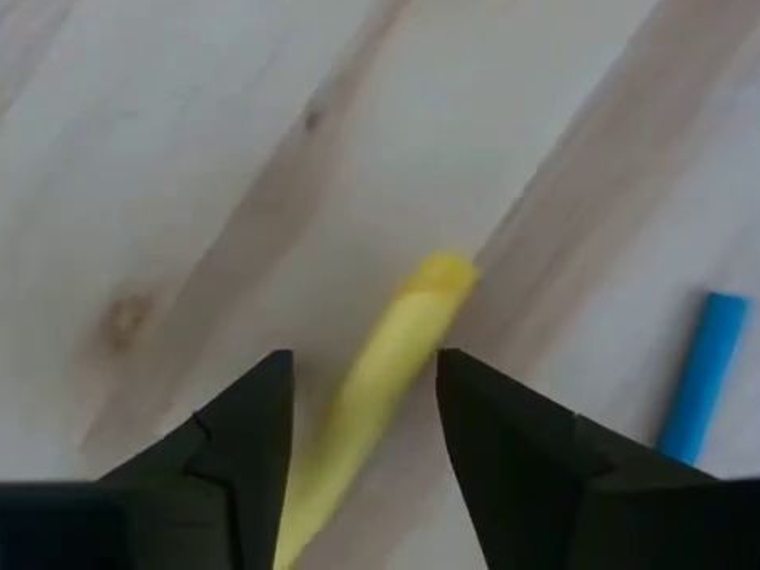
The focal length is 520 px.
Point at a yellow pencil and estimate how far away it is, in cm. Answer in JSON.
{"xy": [386, 378], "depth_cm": 11.1}
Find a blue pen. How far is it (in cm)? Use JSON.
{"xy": [702, 374], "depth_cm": 12.3}
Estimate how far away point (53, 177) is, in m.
0.110
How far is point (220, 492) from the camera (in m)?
0.055
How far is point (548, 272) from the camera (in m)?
0.127
